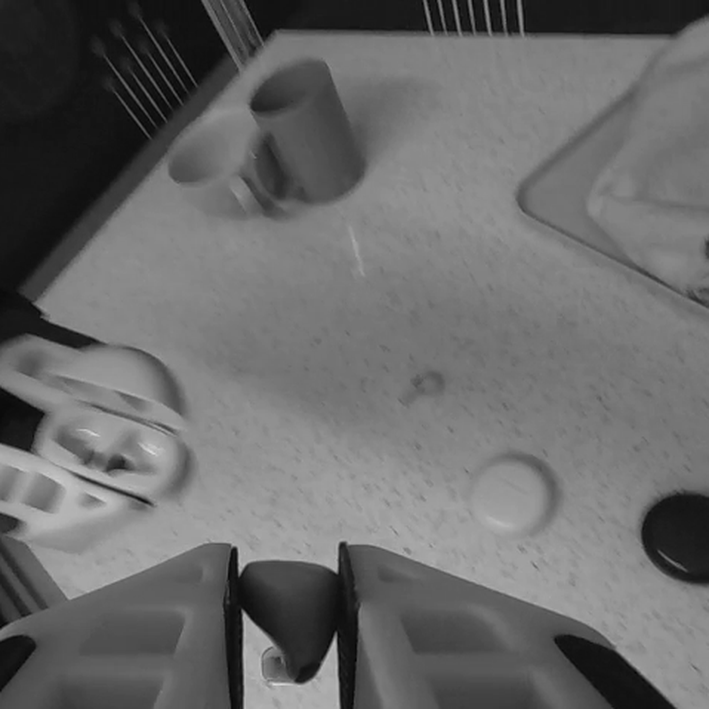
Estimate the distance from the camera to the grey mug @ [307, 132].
0.521 metres
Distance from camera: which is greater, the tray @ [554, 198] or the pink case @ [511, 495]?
the tray
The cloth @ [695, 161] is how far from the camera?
0.414 metres
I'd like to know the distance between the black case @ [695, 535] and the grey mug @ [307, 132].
0.418 metres
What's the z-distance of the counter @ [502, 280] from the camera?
0.459 metres
